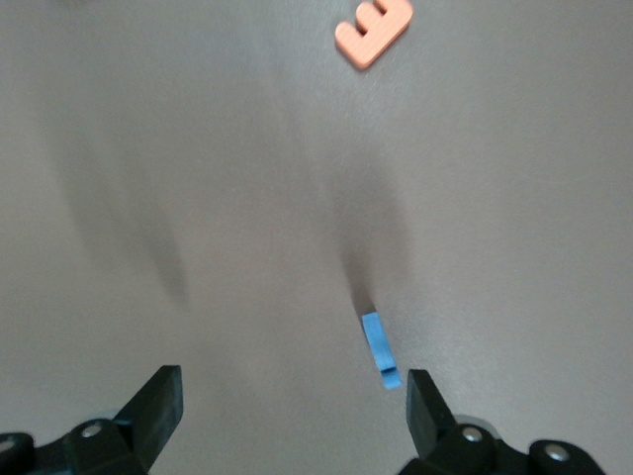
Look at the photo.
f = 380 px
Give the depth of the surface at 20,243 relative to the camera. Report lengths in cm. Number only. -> 19.7
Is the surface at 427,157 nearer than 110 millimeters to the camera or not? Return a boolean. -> False
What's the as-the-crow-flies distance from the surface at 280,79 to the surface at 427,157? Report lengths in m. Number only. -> 0.078
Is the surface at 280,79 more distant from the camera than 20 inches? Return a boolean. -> False
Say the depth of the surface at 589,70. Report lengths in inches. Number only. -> 6.8
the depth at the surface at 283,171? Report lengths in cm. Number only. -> 18.5
